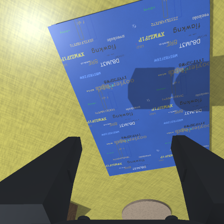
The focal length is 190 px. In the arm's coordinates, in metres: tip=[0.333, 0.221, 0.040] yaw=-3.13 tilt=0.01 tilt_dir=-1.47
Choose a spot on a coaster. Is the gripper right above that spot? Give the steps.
Coaster: pixel (146, 210)
Where the gripper would land: (125, 94)
Offset right in the image ≈ 0.033 m
Offset up in the image ≈ -0.229 m
Image right, in the arm's axes = (cos(yaw), sin(yaw)) = (cos(-3.13), sin(-3.13)) = (-1.000, -0.012)
Image up, in the arm's axes = (-sin(yaw), cos(yaw)) = (0.012, -1.000)
Move = offset right × image right + offset up × image up = 0.033 × (-1.000, -0.012) + (-0.229) × (0.012, -1.000) = (-0.036, 0.229) m
Goal = tip + move = (0.333, 0.221) + (-0.036, 0.229) = (0.297, 0.450) m
Distance to move = √((-0.036)² + 0.229²) = 0.232 m
Lined up (within 0.02 m)? 0.232 ≥ 0.02, so no
